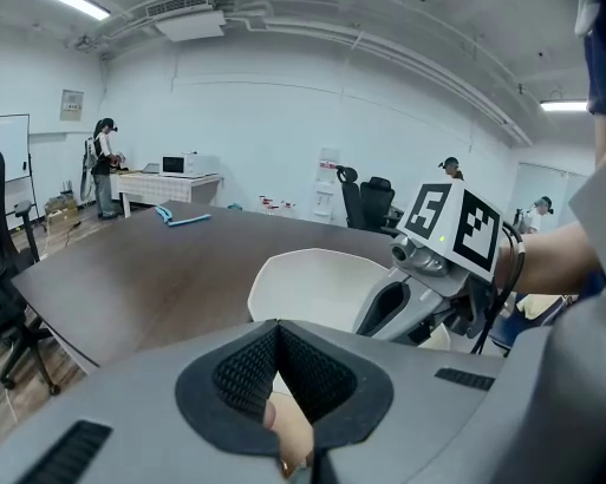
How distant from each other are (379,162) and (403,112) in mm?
981

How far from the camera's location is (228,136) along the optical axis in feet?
7.648

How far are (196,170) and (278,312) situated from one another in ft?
6.542

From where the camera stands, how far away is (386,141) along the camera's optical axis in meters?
2.515

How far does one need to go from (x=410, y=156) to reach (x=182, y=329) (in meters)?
3.464

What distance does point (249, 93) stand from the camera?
2.138m

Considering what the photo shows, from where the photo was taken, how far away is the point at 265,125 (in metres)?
2.330

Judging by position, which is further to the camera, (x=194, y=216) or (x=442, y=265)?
(x=194, y=216)

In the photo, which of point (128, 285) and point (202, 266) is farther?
point (202, 266)

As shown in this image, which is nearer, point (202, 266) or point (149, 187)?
point (202, 266)

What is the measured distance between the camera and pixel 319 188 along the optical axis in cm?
255.4

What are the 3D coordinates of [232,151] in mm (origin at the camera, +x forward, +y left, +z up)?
(2413, 1064, 1400)

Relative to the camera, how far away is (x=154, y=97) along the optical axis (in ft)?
6.228

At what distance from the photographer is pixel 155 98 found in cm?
191.2

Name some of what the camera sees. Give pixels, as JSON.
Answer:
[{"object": "pale pan handle", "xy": [286, 426]}, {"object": "person", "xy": [105, 161]}]

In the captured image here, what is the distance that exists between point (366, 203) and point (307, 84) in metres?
2.054

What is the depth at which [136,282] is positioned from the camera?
281mm

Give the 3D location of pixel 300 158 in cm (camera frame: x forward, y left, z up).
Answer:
(252.8, 1.4, 124.8)
